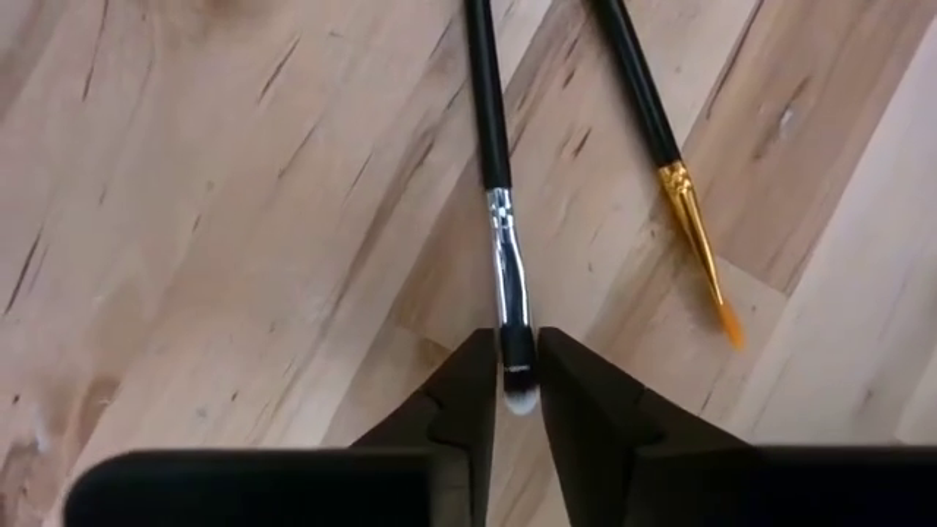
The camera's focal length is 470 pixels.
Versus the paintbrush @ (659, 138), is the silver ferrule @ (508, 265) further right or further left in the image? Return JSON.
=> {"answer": "left"}
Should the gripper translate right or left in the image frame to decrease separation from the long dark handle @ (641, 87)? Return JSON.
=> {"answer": "right"}
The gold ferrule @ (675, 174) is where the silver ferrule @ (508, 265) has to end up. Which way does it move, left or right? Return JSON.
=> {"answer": "right"}
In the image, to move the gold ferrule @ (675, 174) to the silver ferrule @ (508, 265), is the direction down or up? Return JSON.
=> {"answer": "down"}
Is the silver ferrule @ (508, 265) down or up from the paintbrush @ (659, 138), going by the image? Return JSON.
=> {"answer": "down"}
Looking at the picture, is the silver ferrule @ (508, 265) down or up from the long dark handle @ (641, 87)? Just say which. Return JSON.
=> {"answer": "down"}
